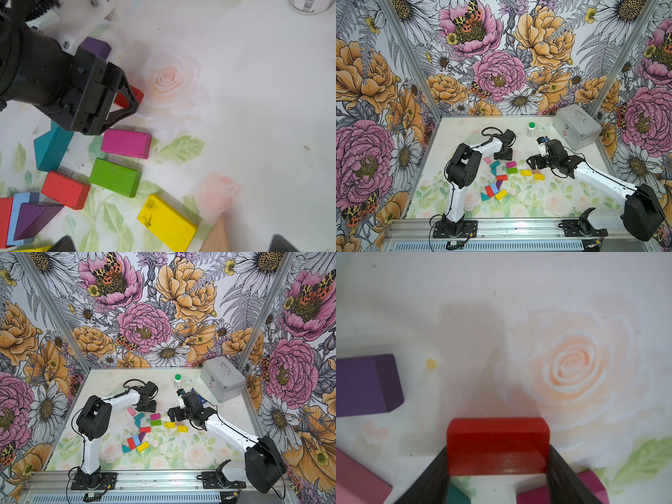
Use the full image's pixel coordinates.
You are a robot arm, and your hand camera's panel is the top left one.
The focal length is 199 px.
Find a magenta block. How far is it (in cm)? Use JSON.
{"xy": [125, 143], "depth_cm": 24.4}
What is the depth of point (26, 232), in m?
0.244
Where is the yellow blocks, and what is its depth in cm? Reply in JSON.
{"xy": [167, 225], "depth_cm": 20.5}
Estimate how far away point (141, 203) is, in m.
0.234
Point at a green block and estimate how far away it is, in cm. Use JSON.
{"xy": [114, 176], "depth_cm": 23.6}
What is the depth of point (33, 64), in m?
0.156
